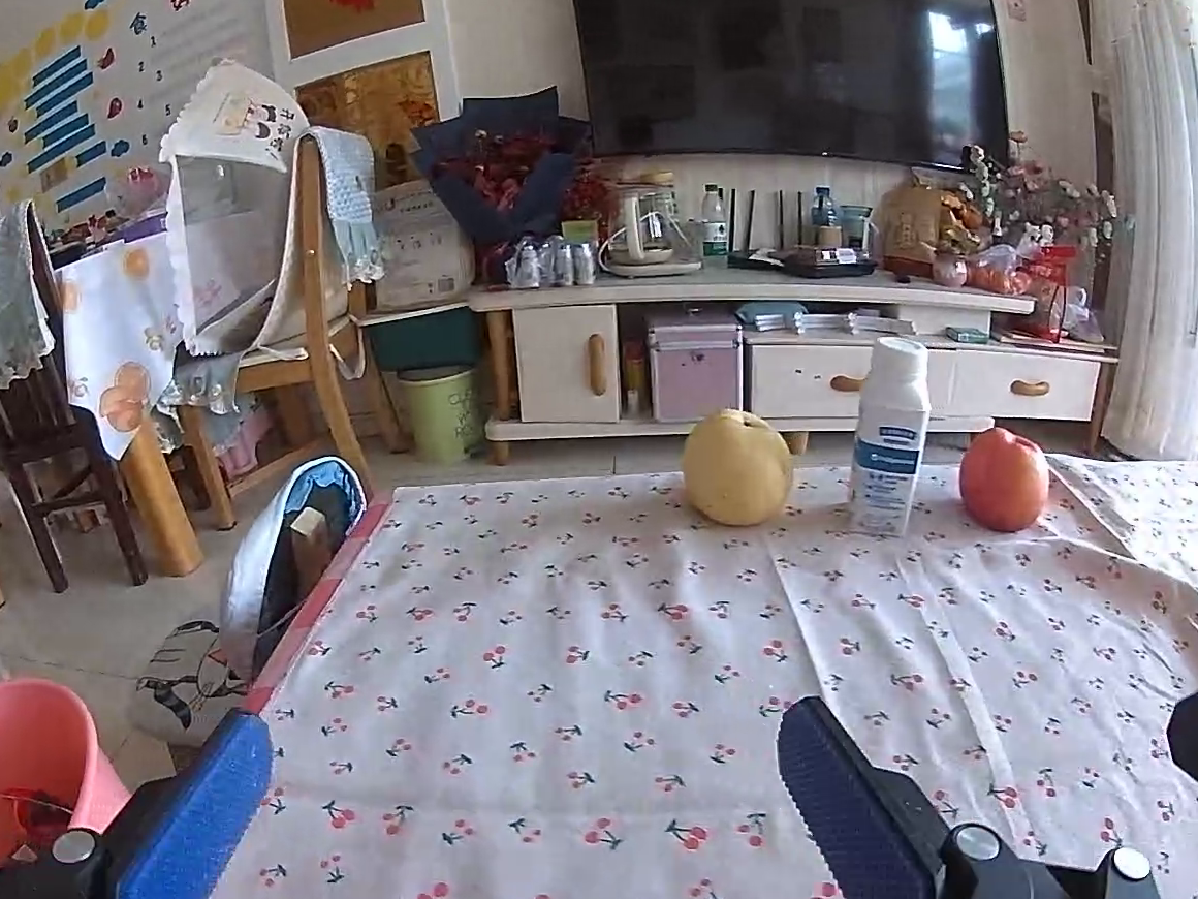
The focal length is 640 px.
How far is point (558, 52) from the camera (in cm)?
129.8
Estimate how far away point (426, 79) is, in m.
1.372
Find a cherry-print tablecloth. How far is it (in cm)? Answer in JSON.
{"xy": [586, 685], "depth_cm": 32.2}
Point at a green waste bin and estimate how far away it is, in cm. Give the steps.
Pixel: (443, 411)
Opposite edges: (434, 368), (452, 465)
Size in pixels = √((452 - 434)² + (465 - 368)²) = 99 px
Real size ≈ 26.7 cm
Depth = focal length · real size / size in pixels = 640 · 26.7 / 99 = 172.6 cm
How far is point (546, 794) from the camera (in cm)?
26.5
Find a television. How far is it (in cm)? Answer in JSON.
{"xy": [782, 44], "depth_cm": 115.2}
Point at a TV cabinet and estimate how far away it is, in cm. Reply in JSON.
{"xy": [761, 354], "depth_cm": 134.9}
